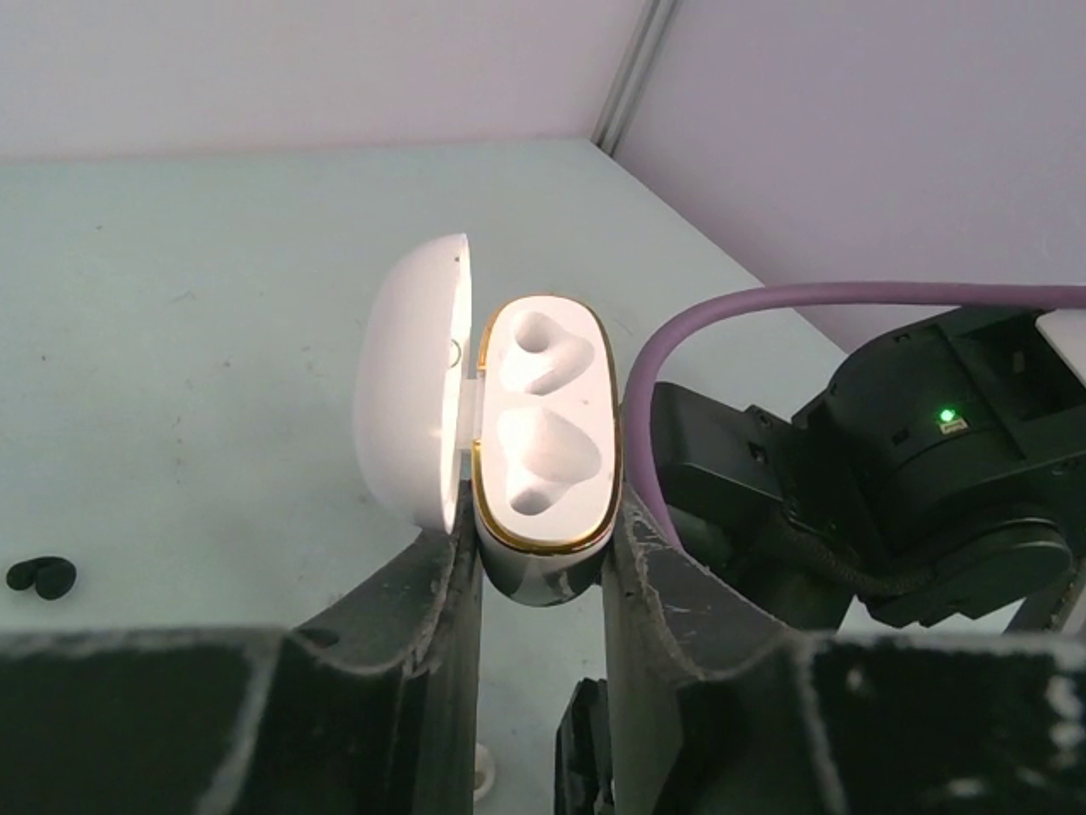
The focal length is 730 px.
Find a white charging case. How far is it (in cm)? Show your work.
Position in the image: (511, 404)
Opposite edges: (363, 344), (619, 493)
Apparent size = √((619 - 363)² + (493 - 344)²) = 296 px
Actual size ≈ 4.4 cm
Depth = focal length × actual size / apparent size = 730 × 4.4 / 296 = 10.9 cm
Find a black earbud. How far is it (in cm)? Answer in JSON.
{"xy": [45, 570], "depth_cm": 34.1}
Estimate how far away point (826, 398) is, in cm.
26.0
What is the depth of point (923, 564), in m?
0.21
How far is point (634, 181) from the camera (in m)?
0.91
